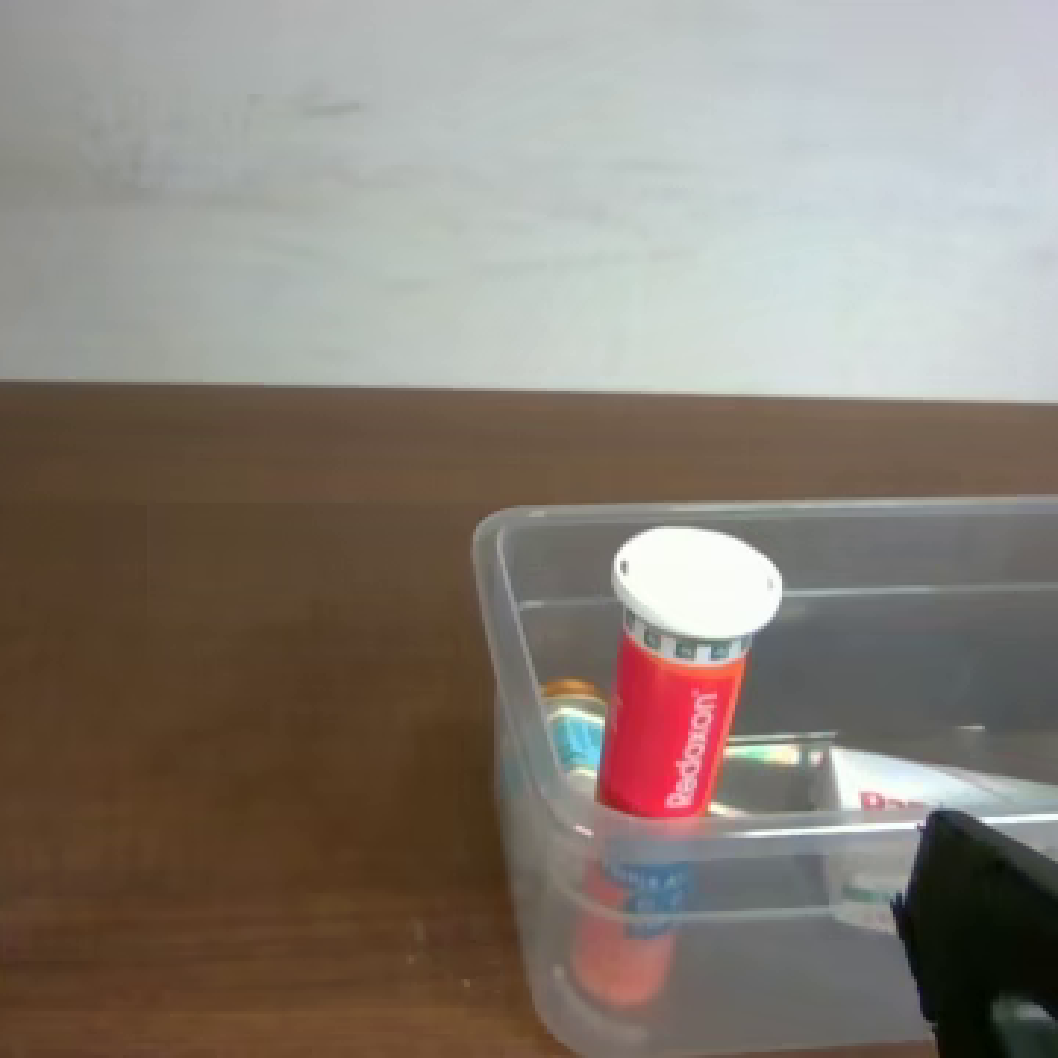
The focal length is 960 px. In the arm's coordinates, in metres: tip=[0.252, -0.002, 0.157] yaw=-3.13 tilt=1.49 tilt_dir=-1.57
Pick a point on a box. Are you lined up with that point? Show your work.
Box: pixel (1003, 633)
Going straight down, the gripper lands: below the image
Gap right in the image ≈ 0.201 m
Gap up in the image ≈ 0.208 m
Image right, in the arm's axes = (cos(yaw), sin(yaw)) = (cos(-3.13), sin(-3.13)) = (-1.000, -0.012)
Image up, in the arm's axes = (-sin(yaw), cos(yaw)) = (0.012, -1.000)
Move = gap right × image right + gap up × image up = 0.201 × (-1.000, -0.012) + 0.208 × (0.012, -1.000) = (-0.199, -0.210) m
New position = tip + move = (0.252, -0.002) + (-0.199, -0.210) = (0.053, -0.212) m
Length of the move = √((-0.199)² + (-0.210)²) = 0.289 m
Lined up (within 0.02 m)? 0.289 ≥ 0.02, so no
